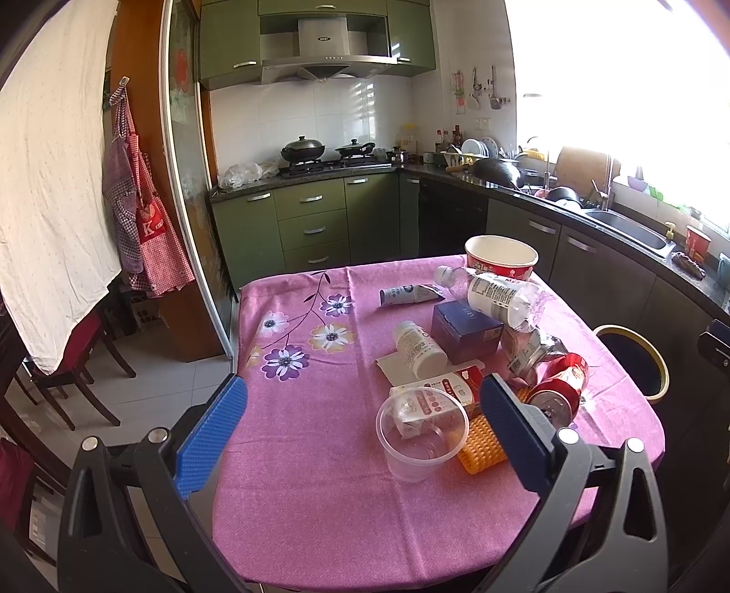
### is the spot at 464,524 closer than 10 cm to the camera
no

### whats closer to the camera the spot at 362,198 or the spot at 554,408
The spot at 554,408 is closer.

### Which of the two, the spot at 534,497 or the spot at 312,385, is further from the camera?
The farther one is the spot at 312,385.

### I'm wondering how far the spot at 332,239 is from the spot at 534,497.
~188.5 cm

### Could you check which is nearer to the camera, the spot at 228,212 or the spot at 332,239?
the spot at 228,212

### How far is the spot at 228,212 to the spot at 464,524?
Close to 185.2 cm.

